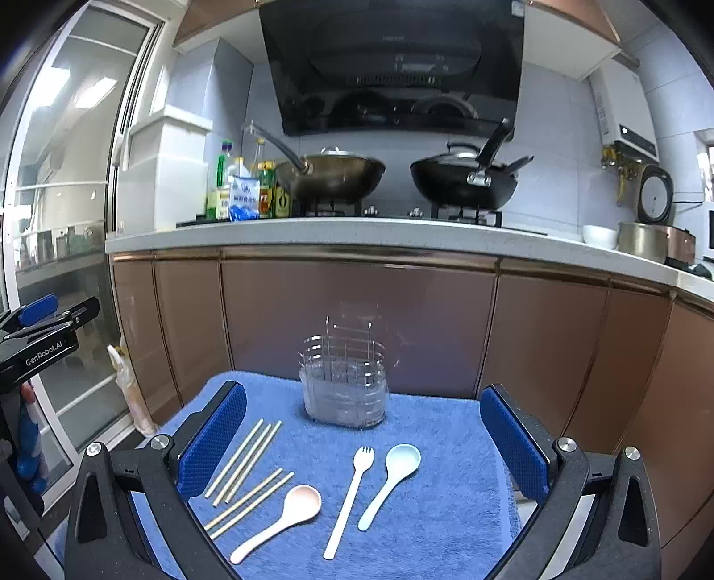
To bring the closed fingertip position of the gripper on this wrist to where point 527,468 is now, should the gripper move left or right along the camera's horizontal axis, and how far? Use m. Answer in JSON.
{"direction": "right", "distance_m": 0.049}

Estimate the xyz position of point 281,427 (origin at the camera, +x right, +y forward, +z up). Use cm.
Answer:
(-14.3, 43.4, -21.5)

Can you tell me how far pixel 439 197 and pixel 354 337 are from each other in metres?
0.446

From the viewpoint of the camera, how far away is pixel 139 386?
74.9 cm

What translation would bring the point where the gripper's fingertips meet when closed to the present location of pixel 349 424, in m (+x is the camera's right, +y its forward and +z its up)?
(-0.025, 0.311, -0.170)

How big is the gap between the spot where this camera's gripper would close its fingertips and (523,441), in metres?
0.079

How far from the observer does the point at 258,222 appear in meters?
0.499

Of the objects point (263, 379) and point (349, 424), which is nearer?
point (349, 424)

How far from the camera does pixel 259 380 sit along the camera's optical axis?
0.570 m

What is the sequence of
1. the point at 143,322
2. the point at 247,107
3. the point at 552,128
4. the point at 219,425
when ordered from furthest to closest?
the point at 247,107 > the point at 552,128 > the point at 143,322 > the point at 219,425

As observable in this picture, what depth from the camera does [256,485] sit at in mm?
304

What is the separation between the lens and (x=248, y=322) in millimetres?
571

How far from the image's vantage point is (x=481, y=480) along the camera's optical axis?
314 mm

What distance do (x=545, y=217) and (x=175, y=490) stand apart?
1.214m

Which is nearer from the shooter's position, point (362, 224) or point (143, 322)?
point (362, 224)

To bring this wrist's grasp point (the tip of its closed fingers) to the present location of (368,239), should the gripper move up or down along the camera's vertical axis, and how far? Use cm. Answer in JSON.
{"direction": "up", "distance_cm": 15.0}

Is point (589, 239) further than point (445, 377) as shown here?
Yes

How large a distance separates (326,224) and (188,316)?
1.429 ft

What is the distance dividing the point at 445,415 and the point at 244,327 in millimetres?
459

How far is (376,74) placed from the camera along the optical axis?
2.205 ft

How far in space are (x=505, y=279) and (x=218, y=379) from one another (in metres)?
0.643

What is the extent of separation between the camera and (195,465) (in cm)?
6.1

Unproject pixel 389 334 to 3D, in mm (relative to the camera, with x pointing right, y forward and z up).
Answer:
(49, 524, -57)

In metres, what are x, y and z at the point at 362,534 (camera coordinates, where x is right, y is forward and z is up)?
(-0.001, 0.244, -0.275)

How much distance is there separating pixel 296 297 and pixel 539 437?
20.03 inches

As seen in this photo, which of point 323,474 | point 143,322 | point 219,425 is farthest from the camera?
point 143,322

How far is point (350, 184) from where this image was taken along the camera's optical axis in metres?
0.686
